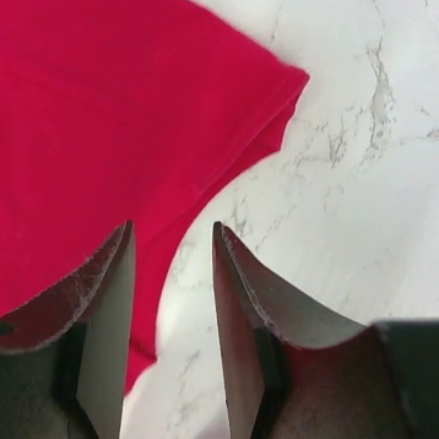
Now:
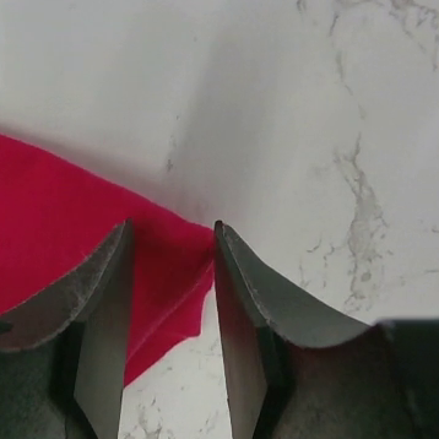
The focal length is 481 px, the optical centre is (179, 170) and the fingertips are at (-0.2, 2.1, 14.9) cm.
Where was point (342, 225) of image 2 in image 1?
[368, 95]
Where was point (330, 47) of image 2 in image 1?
out of view
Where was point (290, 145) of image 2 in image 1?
[341, 37]
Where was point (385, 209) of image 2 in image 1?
[394, 89]
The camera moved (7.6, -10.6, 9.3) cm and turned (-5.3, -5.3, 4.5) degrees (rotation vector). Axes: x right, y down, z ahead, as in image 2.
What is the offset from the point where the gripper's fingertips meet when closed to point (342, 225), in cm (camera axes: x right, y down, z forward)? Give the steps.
In image 1: (368, 95)
Lens distortion: small
Corrected for the turn = (368, 95) rotated by (5.3, 5.3, -4.5) degrees = (417, 27)
Parallax in y = 27 - 225 = -198 px
Pixels from centre = 27 - 170 = -143 px
Depth = (focal length × move down - pixels from centre × move ahead) / parallax = (481 × (-10.6) - (-143) × 9.3) / (-198) = (-5098.6 - (-1329.9)) / (-198) = -3768.7 / (-198) = 19.0 cm
Right of the camera = (x - centre x) × depth / focal length = (342 - 179) × 19.0 / 481 = 6.4 cm
Down from the camera = (y - centre y) × depth / focal length = (225 - 170) × 19.0 / 481 = 2.2 cm
Offset = (right, down, depth) - fingertips = (6.4, 2.2, 19.0) - (-0.2, 2.1, 14.9) = (6.6, 0.1, 4.1) cm
If I closed now, would that point be between the fingertips? no
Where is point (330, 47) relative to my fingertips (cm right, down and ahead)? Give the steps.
In image 1: out of view, so can't triangulate
Depth ≈ 17.4 cm
Right of the camera = (x - centre x) × depth / focal length = (330 - 179) × 17.4 / 481 = 5.5 cm
Down from the camera = (y - centre y) × depth / focal length = (47 - 170) × 17.4 / 481 = -4.4 cm
Offset = (right, down, depth) - fingertips = (5.5, -4.4, 17.4) - (-0.2, 2.1, 14.9) = (5.7, -6.5, 2.5) cm
If I closed now, would that point be between the fingertips? no
